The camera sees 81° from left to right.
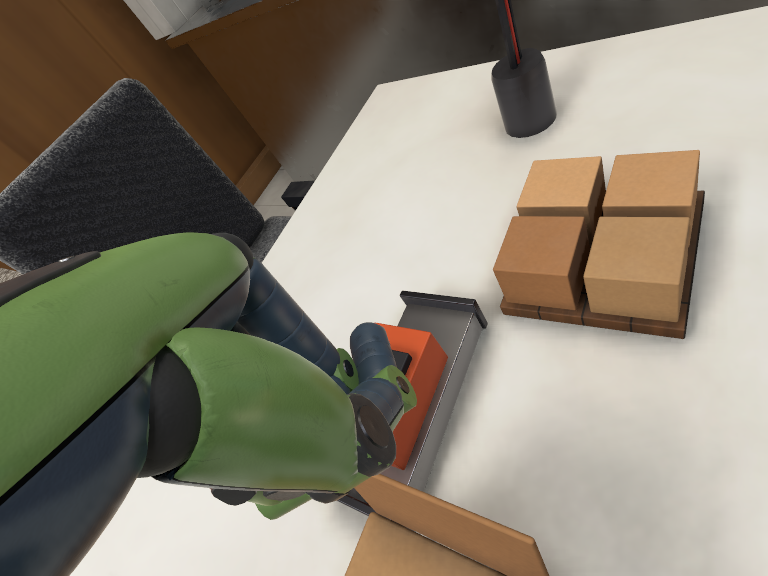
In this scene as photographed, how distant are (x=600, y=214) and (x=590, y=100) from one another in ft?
0.962

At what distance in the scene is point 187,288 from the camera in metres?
0.089

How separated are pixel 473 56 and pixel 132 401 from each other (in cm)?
164.2

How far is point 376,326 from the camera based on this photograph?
0.586 ft

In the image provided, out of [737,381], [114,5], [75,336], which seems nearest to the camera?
[75,336]

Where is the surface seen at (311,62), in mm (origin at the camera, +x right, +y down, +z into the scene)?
(-284, -883, 1775)

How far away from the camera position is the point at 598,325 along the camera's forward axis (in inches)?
20.58

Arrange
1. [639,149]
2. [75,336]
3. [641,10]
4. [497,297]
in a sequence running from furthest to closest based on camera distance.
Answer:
[641,10]
[639,149]
[497,297]
[75,336]

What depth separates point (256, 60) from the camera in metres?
1.887

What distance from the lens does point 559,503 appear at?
0.442m

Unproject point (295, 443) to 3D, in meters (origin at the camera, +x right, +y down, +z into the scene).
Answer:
(-0.017, 0.030, 0.089)

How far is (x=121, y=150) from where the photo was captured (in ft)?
3.213

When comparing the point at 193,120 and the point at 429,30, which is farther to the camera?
the point at 193,120

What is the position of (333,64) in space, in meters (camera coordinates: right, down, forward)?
(-0.194, -0.857, 1.739)

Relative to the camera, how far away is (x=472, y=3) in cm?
134.0

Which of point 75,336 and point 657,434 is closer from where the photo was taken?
point 75,336

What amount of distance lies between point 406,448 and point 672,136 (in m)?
0.569

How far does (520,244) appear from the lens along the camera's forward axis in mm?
534

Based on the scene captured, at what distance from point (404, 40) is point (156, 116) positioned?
89.0 centimetres

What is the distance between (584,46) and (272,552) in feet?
3.230

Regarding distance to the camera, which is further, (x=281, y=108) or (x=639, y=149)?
(x=281, y=108)

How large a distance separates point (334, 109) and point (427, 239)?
140.7 cm

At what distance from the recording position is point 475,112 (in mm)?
893
